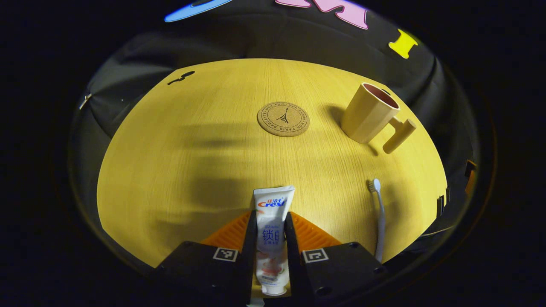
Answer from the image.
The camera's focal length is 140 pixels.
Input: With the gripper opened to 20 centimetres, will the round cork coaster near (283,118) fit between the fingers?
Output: Yes
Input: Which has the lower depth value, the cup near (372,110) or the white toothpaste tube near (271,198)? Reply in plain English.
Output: In the comparison between the cup near (372,110) and the white toothpaste tube near (271,198), the closer to the camera is the white toothpaste tube.
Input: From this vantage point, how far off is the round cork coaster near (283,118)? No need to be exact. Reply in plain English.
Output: Along the camera's viewing axis, the round cork coaster near (283,118) is 23 centimetres out.
